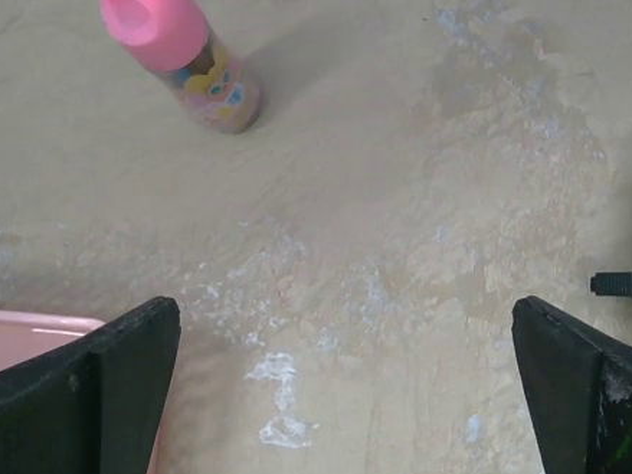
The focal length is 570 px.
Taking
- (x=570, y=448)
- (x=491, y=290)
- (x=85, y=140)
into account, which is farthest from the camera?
(x=85, y=140)

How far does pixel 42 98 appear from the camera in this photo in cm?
42.4

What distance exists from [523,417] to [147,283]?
0.825ft

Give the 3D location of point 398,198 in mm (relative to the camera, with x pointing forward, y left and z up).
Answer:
(356, -52, 24)

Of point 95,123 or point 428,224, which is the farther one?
point 95,123

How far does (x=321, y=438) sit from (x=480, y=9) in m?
0.291

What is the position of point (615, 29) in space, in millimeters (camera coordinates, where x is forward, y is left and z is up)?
(344, -188, 130)

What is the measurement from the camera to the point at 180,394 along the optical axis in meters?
0.364

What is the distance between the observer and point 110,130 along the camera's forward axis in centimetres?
40.8

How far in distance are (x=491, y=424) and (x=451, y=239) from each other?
0.111 metres

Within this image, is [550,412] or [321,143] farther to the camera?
[321,143]

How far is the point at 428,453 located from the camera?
1.070 feet

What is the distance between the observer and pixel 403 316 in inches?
13.48

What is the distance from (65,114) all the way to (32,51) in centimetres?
6.1

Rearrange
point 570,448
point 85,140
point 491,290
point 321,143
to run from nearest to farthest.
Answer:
point 570,448
point 491,290
point 321,143
point 85,140

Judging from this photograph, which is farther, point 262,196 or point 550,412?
point 262,196

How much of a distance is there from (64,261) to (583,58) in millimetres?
368

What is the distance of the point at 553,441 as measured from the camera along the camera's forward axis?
11.8 centimetres

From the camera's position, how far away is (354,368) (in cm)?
34.3

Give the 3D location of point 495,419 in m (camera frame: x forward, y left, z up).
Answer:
(0.321, -0.105, -0.107)

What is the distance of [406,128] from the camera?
0.362 m

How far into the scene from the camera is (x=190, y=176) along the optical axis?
1.274ft

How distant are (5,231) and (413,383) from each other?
0.304 m
